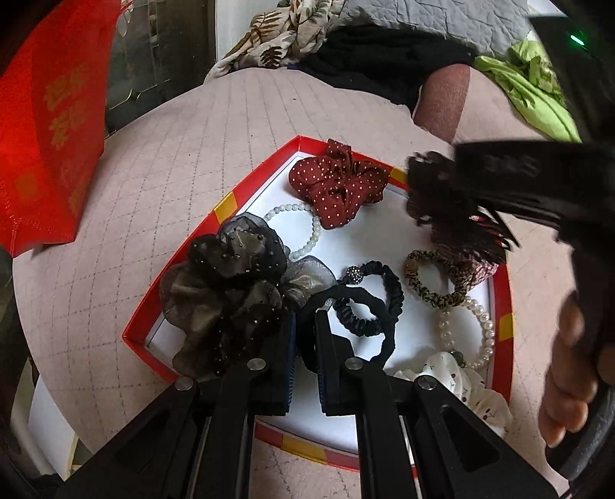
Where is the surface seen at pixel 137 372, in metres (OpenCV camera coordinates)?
(-0.116, 0.079, 0.117)

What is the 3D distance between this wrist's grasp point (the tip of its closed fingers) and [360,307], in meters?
0.05

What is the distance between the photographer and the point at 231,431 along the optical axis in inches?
1.80

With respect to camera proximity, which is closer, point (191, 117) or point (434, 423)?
point (434, 423)

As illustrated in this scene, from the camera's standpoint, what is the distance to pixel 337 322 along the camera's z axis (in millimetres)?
152

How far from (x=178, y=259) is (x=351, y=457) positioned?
0.16 meters

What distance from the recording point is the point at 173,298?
0.374 feet

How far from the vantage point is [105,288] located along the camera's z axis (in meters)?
0.15

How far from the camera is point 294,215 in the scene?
7.97 inches

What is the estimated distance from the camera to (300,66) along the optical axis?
506mm

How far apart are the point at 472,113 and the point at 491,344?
489 mm

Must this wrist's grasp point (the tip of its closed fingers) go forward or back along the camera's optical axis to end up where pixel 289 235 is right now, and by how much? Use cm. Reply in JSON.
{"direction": "forward", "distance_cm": 6.0}

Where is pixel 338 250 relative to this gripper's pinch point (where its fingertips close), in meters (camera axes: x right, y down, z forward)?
(0.026, -0.040, 0.056)

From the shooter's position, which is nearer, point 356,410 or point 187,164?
point 356,410

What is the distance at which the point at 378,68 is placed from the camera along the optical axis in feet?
1.36

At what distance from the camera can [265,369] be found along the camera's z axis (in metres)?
0.07

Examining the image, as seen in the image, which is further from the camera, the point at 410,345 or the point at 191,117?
the point at 191,117

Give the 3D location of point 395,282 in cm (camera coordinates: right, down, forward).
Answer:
(6.7, 1.9, 16.8)

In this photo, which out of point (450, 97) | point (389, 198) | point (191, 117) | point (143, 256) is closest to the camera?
point (143, 256)

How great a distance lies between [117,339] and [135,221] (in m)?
0.12

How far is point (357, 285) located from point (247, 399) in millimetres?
125

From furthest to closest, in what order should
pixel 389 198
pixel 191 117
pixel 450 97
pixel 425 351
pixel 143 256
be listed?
pixel 450 97 → pixel 191 117 → pixel 389 198 → pixel 143 256 → pixel 425 351

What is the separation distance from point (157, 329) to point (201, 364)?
2.21 inches

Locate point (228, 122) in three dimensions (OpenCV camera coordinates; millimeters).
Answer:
(-124, -216, 321)

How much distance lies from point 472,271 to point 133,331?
25.9cm

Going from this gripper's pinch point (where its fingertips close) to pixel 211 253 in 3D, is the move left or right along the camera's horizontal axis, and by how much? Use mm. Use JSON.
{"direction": "left", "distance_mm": 49}

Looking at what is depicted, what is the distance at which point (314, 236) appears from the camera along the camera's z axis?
0.19 m
